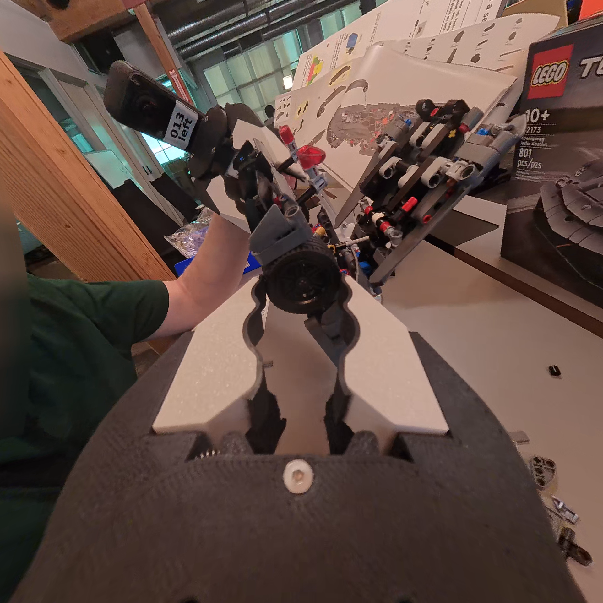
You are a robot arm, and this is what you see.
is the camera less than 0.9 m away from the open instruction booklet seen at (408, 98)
yep
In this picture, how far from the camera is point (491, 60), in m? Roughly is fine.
0.31
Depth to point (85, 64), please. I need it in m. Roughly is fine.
3.91
